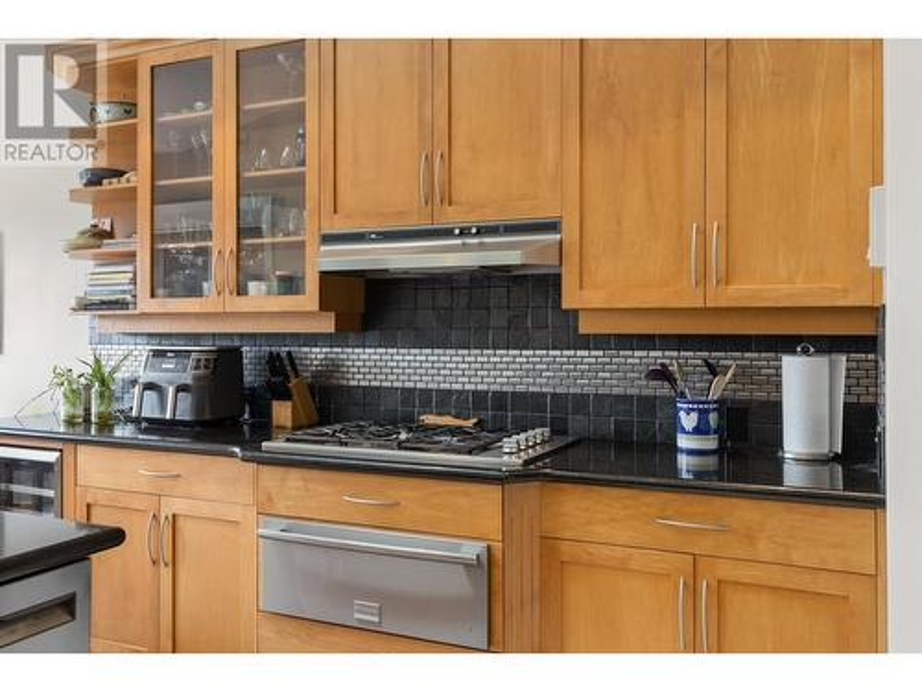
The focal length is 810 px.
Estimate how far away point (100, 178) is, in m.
3.23
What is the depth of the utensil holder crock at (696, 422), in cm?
231.4
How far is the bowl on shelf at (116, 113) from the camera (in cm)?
316.6
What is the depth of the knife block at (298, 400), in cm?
293.0
